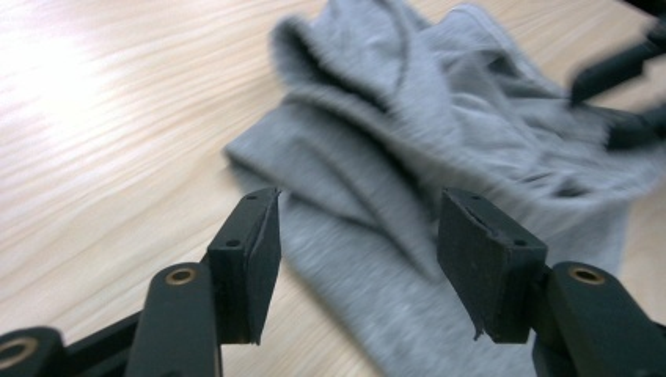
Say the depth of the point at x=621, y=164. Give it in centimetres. 21.0 centimetres
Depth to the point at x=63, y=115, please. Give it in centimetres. 18.0 centimetres
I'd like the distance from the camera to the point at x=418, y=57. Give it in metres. 0.213 metres
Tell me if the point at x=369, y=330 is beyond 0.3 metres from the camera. No
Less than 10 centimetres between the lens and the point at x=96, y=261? No
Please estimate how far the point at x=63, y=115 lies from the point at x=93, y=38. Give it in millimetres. 68 millimetres
